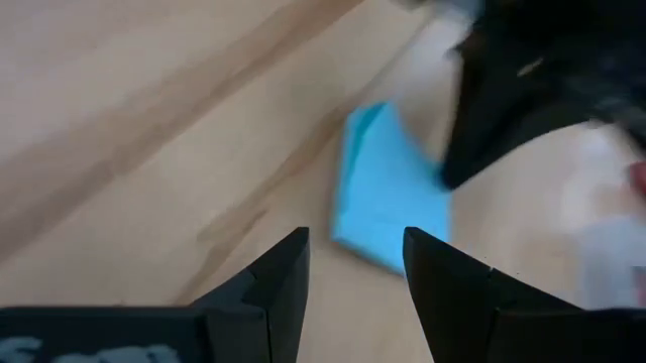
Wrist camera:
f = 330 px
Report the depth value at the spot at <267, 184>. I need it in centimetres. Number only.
14.8
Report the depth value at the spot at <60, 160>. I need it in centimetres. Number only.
11.1
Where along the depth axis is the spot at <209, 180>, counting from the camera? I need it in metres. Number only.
0.135
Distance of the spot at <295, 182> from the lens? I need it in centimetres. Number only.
15.6
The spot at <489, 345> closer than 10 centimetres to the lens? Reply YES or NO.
YES
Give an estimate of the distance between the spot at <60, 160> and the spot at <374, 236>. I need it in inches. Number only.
5.1
